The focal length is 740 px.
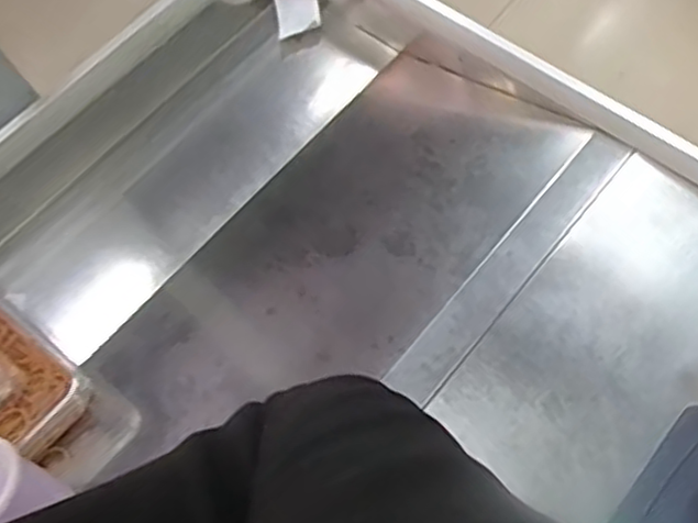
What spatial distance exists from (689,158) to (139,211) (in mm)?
723

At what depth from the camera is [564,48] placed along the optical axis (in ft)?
6.853

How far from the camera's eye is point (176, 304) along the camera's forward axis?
0.882 m

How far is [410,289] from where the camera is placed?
783 mm

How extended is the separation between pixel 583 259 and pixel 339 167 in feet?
1.092

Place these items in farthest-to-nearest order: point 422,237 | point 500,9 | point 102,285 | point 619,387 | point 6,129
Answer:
point 500,9 → point 102,285 → point 6,129 → point 422,237 → point 619,387

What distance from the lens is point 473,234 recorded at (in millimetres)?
794

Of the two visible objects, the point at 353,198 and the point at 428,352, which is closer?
the point at 428,352

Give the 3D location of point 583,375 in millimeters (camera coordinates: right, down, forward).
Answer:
(230, 111, 693)

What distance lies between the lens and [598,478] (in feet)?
2.099

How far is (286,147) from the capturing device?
1.141 meters

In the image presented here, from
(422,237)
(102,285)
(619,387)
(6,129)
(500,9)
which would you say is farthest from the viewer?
(500,9)

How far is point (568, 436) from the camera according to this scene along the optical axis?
668 mm

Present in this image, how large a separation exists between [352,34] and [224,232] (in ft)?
1.117

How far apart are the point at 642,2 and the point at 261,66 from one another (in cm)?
146.3

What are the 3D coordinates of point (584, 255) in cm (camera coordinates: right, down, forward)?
(25.0, -0.7, 75.7)

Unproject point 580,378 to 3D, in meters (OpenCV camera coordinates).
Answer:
(0.228, 0.114, 0.692)

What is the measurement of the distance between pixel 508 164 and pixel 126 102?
497mm

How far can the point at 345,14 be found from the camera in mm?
1095

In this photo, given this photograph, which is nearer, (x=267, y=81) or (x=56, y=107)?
(x=56, y=107)

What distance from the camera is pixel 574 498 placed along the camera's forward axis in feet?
2.081

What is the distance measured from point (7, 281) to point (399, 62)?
56.0cm

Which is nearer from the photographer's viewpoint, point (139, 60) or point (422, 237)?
point (422, 237)
